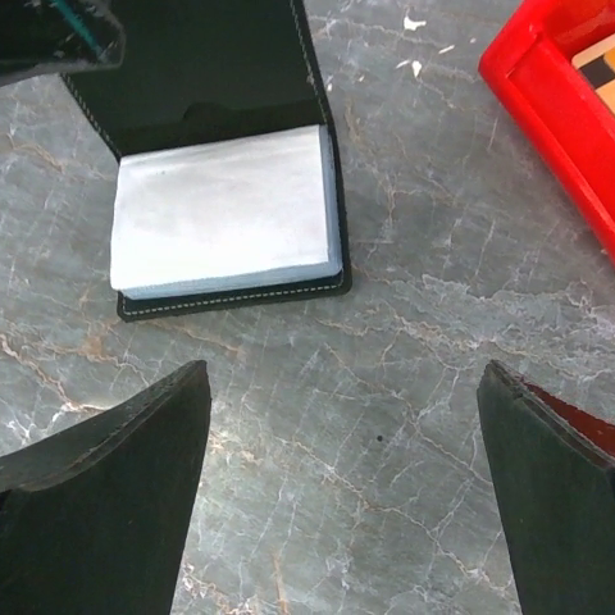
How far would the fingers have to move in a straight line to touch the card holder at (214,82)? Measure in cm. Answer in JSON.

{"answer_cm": 13.9}

